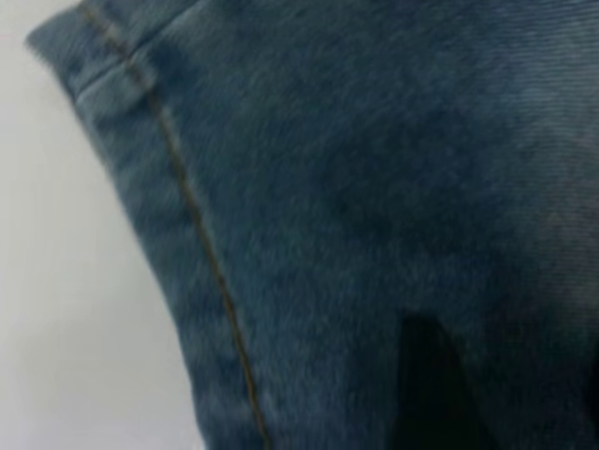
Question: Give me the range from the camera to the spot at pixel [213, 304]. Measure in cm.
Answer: 16.6 cm

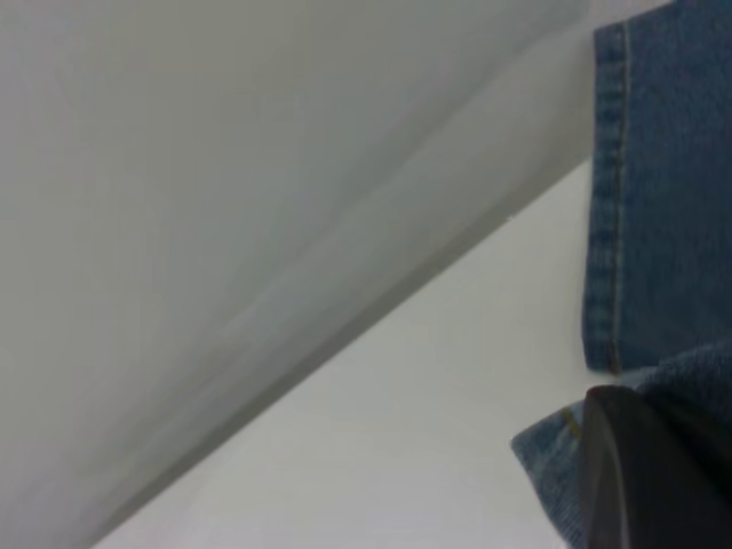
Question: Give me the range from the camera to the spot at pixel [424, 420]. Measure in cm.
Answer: 37.8 cm

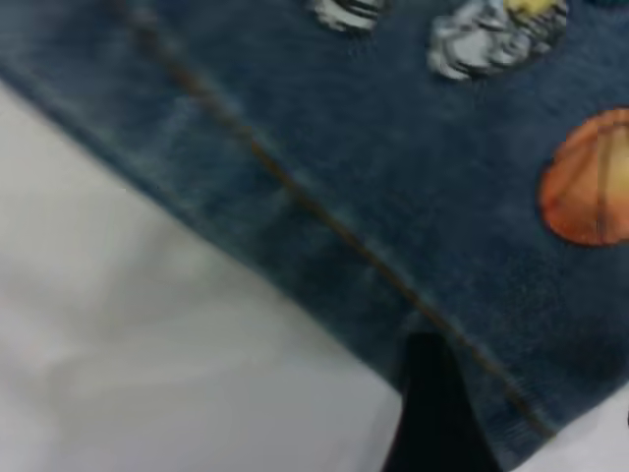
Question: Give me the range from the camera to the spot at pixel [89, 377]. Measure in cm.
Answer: 13.8 cm

